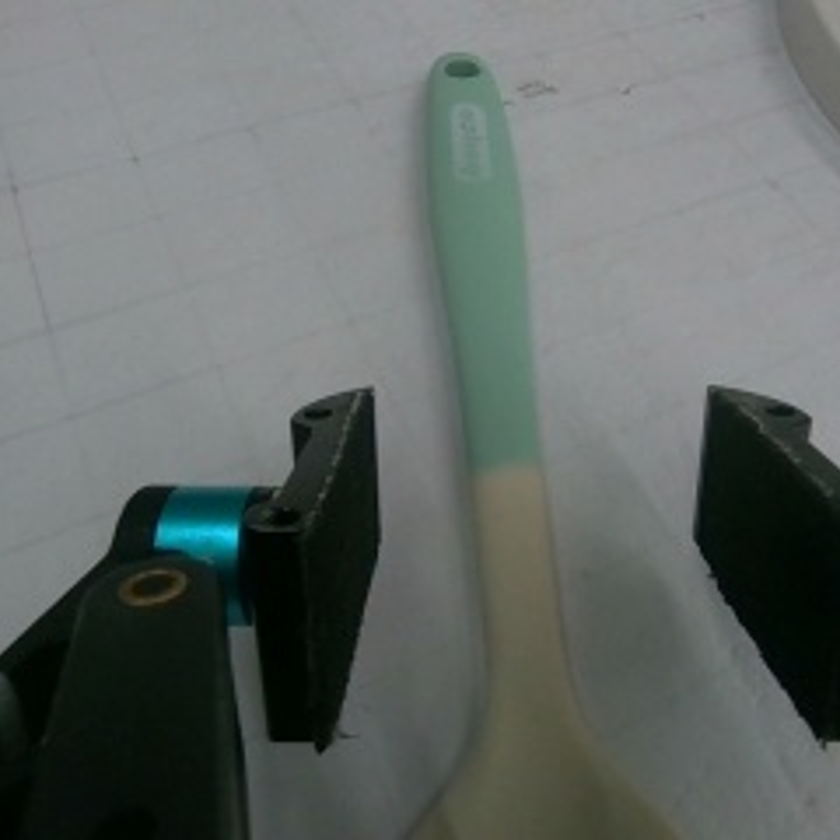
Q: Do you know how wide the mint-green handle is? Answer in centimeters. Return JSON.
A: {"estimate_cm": 1.5}
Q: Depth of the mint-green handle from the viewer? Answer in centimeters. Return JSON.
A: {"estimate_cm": 15.3}
